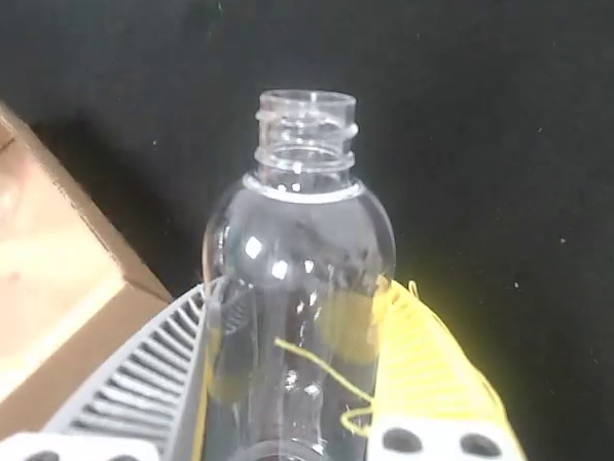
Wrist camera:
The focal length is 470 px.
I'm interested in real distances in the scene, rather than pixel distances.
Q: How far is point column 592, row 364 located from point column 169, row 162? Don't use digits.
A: twenty-two centimetres
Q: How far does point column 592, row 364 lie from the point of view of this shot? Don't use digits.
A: eighteen centimetres
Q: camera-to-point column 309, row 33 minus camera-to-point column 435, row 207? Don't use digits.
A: six centimetres
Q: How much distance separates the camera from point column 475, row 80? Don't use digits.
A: twenty-four centimetres
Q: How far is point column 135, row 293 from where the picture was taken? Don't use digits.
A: seventeen centimetres
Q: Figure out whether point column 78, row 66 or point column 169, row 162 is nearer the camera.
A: point column 169, row 162
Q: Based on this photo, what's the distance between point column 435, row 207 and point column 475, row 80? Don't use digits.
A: seven centimetres
